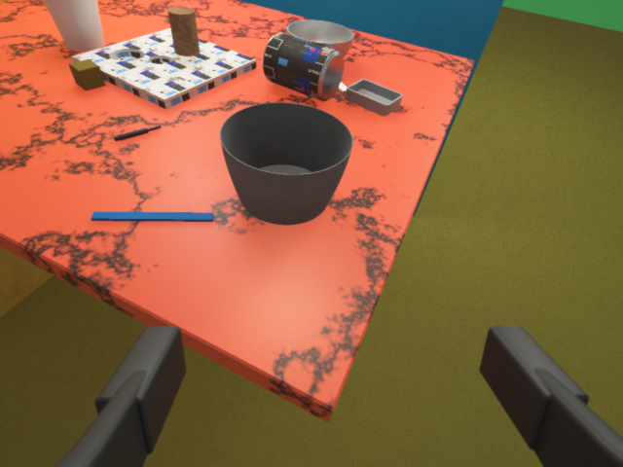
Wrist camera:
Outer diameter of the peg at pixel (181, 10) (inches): 1.6 inches
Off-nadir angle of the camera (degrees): 44°
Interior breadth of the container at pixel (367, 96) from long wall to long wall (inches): 1.9 inches
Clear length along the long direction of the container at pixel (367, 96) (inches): 2.9 inches
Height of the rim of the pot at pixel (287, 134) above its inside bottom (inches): 2.9 inches
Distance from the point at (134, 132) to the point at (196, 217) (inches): 7.0 inches
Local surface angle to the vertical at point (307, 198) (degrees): 11°
